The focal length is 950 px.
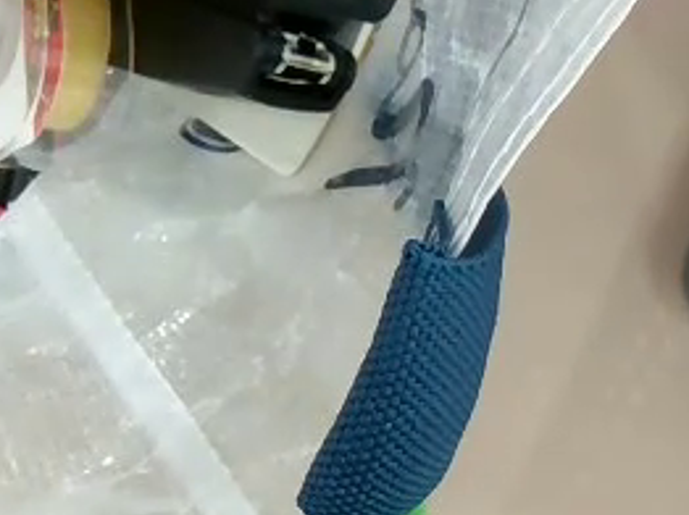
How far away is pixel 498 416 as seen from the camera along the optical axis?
0.337m

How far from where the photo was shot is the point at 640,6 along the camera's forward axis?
0.327 metres

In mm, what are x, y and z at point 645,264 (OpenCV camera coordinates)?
(110, 2, 337)

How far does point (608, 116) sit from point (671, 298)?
0.231 feet

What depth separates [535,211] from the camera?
0.330 meters

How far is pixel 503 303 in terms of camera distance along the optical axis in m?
0.332

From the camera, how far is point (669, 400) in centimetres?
34.5

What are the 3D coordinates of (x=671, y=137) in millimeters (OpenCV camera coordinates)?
(119, -44, 333)

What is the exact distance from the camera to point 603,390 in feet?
1.119

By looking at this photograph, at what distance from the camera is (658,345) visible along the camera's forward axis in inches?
13.43

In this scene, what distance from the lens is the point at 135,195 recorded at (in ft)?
0.908

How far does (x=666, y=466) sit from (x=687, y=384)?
0.033 meters

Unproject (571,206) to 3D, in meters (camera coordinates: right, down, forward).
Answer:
(0.081, -0.018, 0.332)

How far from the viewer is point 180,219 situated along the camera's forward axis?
0.920 feet
